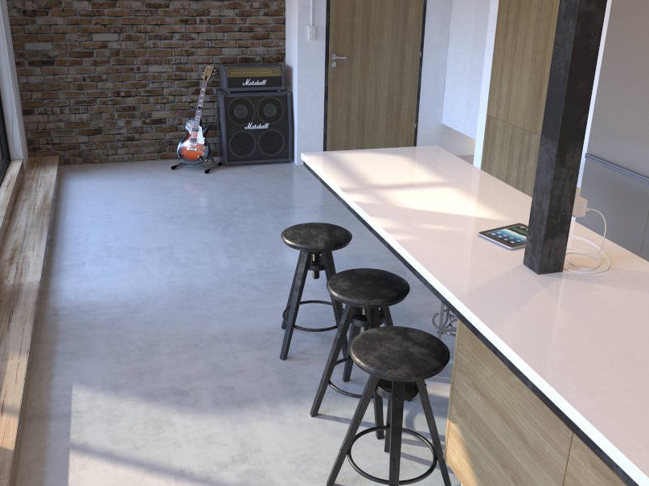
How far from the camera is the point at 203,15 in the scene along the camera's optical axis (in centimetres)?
679

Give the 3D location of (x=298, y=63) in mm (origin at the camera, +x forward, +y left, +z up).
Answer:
(6757, 243, 1689)

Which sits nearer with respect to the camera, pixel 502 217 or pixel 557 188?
pixel 557 188

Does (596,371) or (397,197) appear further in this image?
(397,197)

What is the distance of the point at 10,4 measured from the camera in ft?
20.7

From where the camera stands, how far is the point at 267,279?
4.54m

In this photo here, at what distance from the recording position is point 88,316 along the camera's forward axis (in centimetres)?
403

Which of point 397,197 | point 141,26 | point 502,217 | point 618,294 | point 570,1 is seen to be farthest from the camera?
point 141,26

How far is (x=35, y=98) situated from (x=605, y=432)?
6.26 metres

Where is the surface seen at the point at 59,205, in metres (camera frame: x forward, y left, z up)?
(5.81, 2.16, 0.31)

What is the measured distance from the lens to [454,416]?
93.3 inches

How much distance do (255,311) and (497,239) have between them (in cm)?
181

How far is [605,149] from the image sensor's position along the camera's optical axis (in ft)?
13.7

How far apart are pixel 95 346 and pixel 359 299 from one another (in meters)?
1.61

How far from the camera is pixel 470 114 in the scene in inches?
268

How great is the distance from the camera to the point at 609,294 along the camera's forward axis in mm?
2314

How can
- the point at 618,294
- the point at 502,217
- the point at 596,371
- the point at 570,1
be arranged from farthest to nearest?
1. the point at 502,217
2. the point at 618,294
3. the point at 570,1
4. the point at 596,371

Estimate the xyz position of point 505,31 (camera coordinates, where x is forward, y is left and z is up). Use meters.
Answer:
(5.11, -1.29, 1.50)

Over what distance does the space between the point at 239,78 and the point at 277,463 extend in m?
4.67

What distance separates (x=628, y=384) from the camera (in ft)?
5.95

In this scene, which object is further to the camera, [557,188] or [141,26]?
[141,26]

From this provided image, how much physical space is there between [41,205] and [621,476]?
193 inches

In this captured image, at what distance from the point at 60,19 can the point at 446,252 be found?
204 inches
